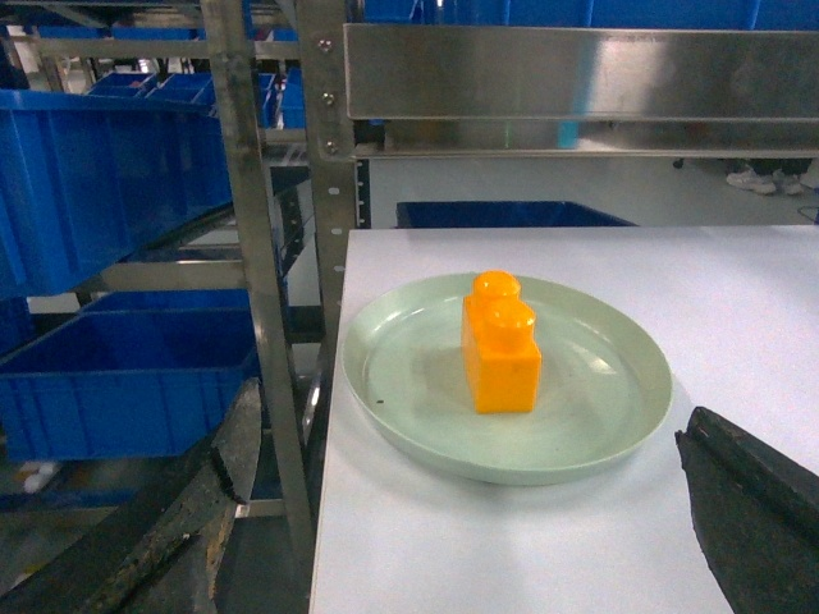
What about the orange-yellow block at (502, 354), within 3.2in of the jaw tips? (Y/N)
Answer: N
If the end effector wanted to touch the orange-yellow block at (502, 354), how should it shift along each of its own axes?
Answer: Right: 3.3cm, down: 7.7cm and forward: 13.8cm
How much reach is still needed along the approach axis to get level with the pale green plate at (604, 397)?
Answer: About 15.0cm
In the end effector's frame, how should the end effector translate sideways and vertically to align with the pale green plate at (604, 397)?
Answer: Right: 9.6cm and down: 11.4cm
